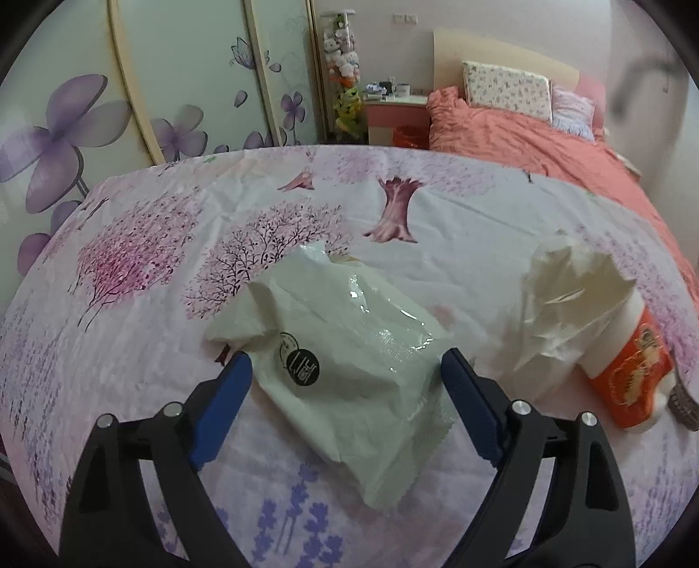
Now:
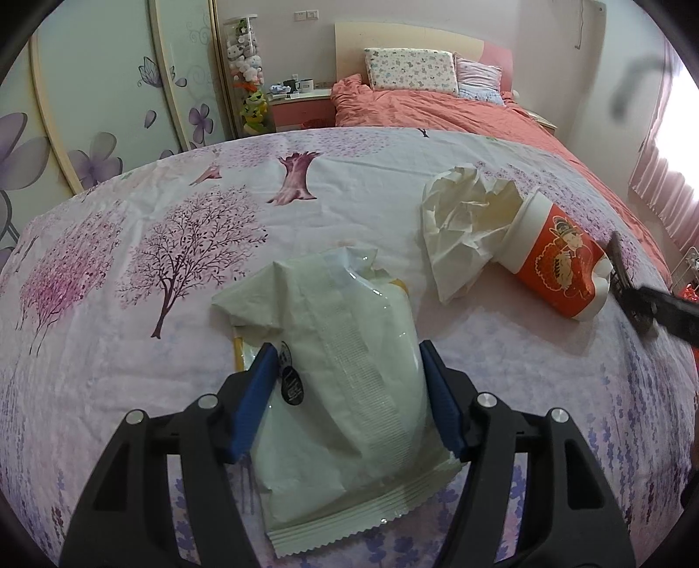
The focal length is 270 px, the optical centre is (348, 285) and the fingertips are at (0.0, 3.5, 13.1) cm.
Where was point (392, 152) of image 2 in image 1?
[497, 196]
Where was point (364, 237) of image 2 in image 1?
[461, 303]
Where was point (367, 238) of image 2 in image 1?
[464, 306]
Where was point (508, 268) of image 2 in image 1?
[587, 372]
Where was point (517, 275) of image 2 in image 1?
[591, 380]
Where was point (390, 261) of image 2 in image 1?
[483, 340]
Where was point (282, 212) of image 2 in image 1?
[378, 251]
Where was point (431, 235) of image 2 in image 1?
[527, 322]
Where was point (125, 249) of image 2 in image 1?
[198, 248]
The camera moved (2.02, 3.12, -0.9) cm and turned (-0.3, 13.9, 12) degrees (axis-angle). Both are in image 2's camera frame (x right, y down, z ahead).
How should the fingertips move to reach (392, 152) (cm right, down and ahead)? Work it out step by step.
In image 1: (497, 196)
Lens distortion: large, but it mostly cancels out here
Without the rotation = (497, 196) rotated by (0.3, -13.9, -12) degrees = (402, 182)
Parallax in y = 182 - 152 = 30 px
Pixels from centre = 182 - 285 = -103 px
Depth = (focal length * move down - pixels from centre * move ahead) / parallax = (270 * 3.12 - (-103) * (-0.9)) / 30 = (842.4 - 92.7) / 30 = 749.7 / 30 = 25.0 cm
Right of the camera: about 4.4 cm
Down from the camera: about -13.7 cm
Offset = (right, down, depth) - fingertips = (4.4, -13.7, 25.0) - (0.0, 3.5, 13.1) = (4.4, -17.2, 11.9) cm
Would the fingertips close on that exact spot? no
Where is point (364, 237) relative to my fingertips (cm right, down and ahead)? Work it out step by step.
In image 1: (461, 303)
Lens distortion: small
Without the rotation = (461, 303) rotated by (0.3, -13.9, -12) degrees = (391, 285)
Parallax in y = 285 - 237 = 48 px
Pixels from centre = 285 - 285 = 0 px
Depth = (focal length * move down - pixels from centre * move ahead) / parallax = (270 * 3.12 - 0 * (-0.9)) / 48 = (842.4 - 0) / 48 = 842.4 / 48 = 17.6 cm
Right of the camera = (x - centre x) * depth / focal length = (364 - 348) * 17.6 / 270 = 1.0 cm
Down from the camera = (y - centre y) * depth / focal length = (237 - 285) * 17.6 / 270 = -3.1 cm
Offset = (right, down, depth) - fingertips = (1.0, -3.1, 17.6) - (0.0, 3.5, 13.1) = (1.0, -6.6, 4.5) cm
Would the fingertips close on that exact spot? no
